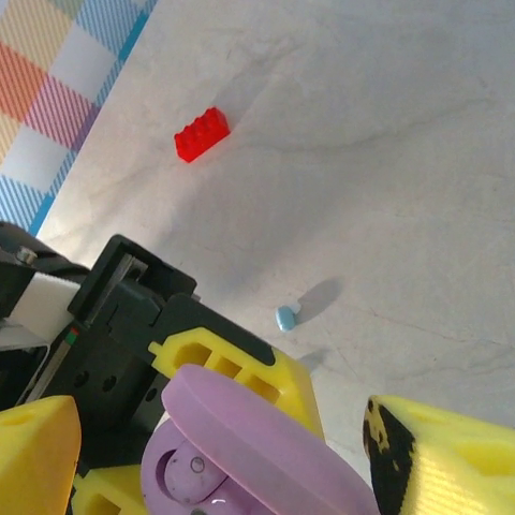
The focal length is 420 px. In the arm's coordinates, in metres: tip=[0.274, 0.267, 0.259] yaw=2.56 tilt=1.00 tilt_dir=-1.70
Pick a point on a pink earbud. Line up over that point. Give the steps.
Pink earbud: pixel (191, 476)
Going straight down, the gripper lands at: (220, 418)
Offset right in the image ≈ -0.025 m
Offset up in the image ≈ -0.013 m
Image right, in the arm's axes = (cos(yaw), sin(yaw)) = (cos(2.56), sin(2.56)) = (-0.836, 0.549)
Image up, in the arm's axes = (-sin(yaw), cos(yaw)) = (-0.549, -0.836)
Move = offset right × image right + offset up × image up = -0.025 × (-0.836, 0.549) + (-0.013) × (-0.549, -0.836) = (0.028, -0.003) m
New position = tip + move = (0.274, 0.267) + (0.028, -0.003) = (0.302, 0.264) m
Distance to move = √(0.028² + (-0.003)²) = 0.028 m
Already lined up (within 0.02 m)? 0.028 ≥ 0.02, so no
